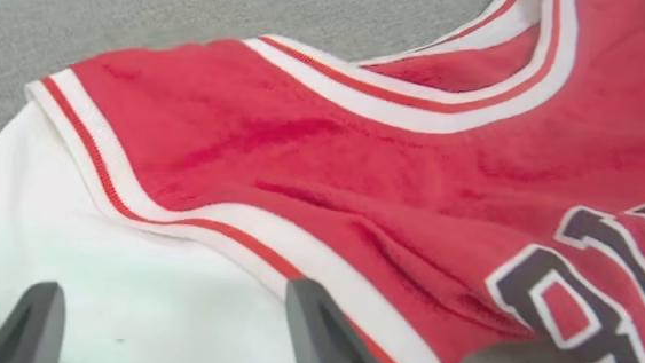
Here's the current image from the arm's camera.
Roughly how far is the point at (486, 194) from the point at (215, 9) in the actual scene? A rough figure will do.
roughly 16 cm
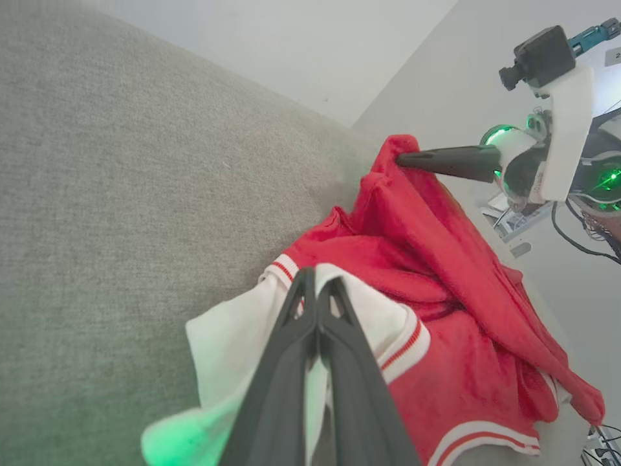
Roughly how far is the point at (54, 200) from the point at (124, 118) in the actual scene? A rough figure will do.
roughly 8 cm
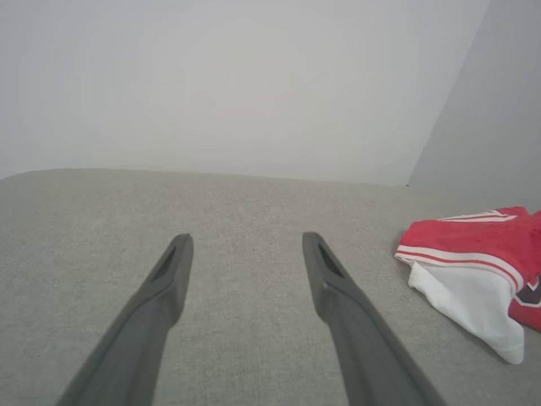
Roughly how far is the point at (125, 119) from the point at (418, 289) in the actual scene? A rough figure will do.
roughly 54 cm
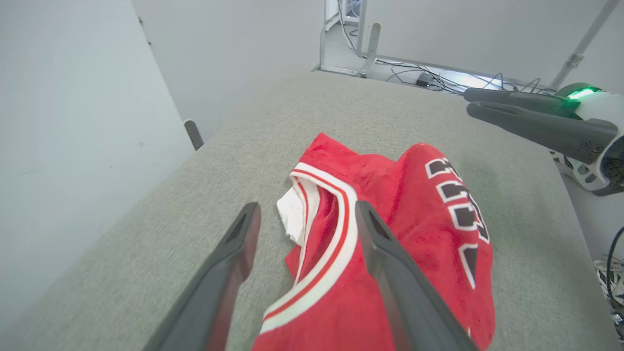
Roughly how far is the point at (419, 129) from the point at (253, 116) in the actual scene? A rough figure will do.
roughly 27 cm
